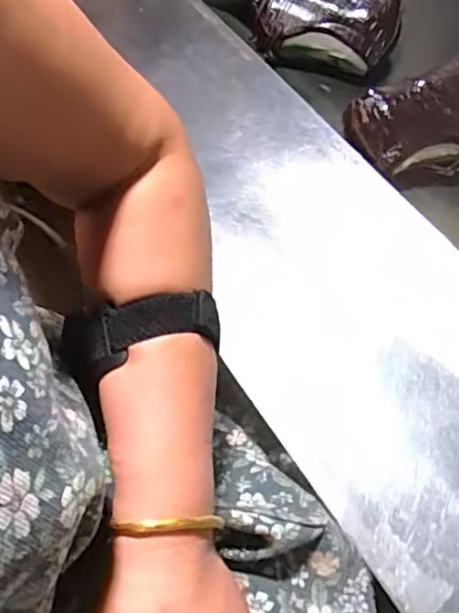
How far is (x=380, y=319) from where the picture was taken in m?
0.501

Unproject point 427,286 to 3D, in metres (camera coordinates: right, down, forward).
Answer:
(0.164, -0.017, 0.498)

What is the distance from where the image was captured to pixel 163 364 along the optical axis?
0.310m

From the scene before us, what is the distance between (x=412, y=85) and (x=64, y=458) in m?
0.496

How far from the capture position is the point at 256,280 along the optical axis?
533mm

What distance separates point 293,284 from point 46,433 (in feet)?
1.090

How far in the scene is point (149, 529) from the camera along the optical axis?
11.45 inches

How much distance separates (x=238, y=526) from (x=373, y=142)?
0.388m

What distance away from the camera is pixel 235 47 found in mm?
651

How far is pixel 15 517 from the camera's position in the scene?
21.2cm

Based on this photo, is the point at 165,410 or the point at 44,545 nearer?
the point at 44,545

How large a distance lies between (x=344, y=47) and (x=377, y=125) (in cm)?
13.1

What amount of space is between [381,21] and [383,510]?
0.524 metres

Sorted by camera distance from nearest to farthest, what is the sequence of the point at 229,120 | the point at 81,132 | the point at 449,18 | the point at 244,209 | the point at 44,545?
the point at 44,545
the point at 81,132
the point at 244,209
the point at 229,120
the point at 449,18

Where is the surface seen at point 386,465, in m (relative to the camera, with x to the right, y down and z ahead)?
(0.115, 0.115, 0.450)

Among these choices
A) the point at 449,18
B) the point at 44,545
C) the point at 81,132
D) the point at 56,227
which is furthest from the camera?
the point at 449,18

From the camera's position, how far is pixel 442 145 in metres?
0.580

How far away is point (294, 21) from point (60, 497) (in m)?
0.593

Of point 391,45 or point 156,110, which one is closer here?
point 156,110

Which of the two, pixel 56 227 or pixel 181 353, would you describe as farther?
pixel 56 227

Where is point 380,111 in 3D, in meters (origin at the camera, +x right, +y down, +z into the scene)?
(0.149, -0.193, 0.584)

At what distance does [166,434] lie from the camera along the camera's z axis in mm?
303

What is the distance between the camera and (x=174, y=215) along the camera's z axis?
0.325m
